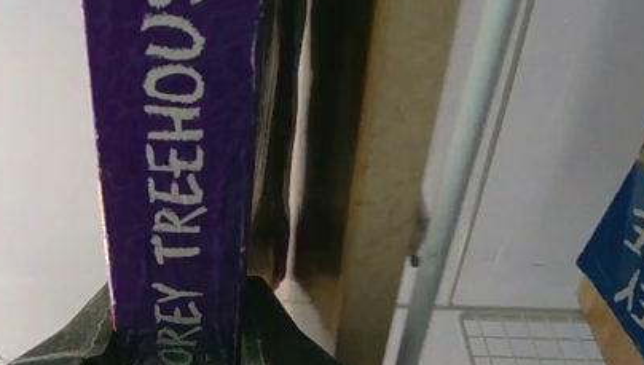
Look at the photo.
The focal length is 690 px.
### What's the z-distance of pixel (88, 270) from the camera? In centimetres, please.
I'd estimate 54.8 centimetres.

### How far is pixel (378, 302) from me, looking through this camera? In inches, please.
4.2 inches.

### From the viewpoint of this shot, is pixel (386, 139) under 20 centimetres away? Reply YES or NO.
YES

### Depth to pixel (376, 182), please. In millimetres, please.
Estimated at 92 millimetres.

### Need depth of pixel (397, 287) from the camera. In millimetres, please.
Roughly 105 millimetres from the viewpoint.

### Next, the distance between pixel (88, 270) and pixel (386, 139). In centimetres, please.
Roughly 50.8 centimetres.

